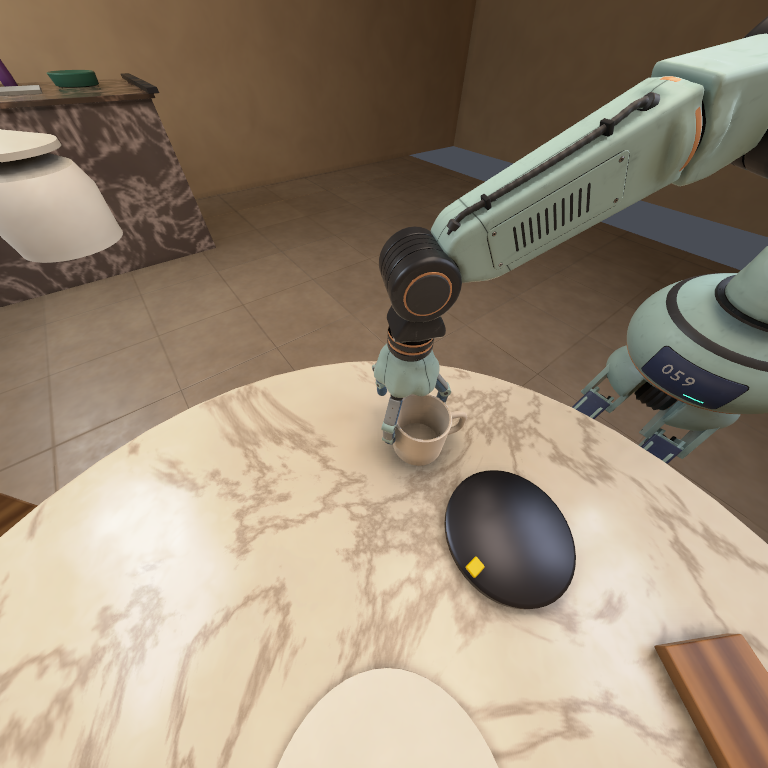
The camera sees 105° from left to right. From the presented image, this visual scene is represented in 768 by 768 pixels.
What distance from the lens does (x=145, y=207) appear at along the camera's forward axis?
2125 millimetres

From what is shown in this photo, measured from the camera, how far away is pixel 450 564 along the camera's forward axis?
401mm

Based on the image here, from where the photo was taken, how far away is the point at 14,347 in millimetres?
1748

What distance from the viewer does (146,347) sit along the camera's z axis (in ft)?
5.785

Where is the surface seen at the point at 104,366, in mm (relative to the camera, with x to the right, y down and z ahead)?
(-1599, -100, 1661)

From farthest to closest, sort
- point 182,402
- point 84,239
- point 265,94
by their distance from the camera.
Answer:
point 265,94
point 182,402
point 84,239

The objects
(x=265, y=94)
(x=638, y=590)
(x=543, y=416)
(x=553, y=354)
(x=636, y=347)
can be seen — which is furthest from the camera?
(x=265, y=94)

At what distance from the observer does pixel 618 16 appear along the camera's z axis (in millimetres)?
2945

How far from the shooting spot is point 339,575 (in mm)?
391

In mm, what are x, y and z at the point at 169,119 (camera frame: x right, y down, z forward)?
(-2065, -2546, 2795)

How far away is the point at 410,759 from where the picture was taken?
0.939 feet

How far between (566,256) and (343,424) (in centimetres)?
288.3

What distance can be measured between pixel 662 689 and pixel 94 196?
162.1cm

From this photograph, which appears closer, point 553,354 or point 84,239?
point 84,239

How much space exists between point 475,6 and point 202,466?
6.283 meters

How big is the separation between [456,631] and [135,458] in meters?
0.557

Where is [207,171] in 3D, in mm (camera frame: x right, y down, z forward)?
(-1945, -2342, 3199)

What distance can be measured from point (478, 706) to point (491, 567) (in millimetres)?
134

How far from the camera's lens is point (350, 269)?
93.17 inches

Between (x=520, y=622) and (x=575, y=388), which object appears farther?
(x=575, y=388)

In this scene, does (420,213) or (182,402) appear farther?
(420,213)

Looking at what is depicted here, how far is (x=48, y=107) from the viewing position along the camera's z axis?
1630 millimetres

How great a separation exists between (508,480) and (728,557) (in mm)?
308
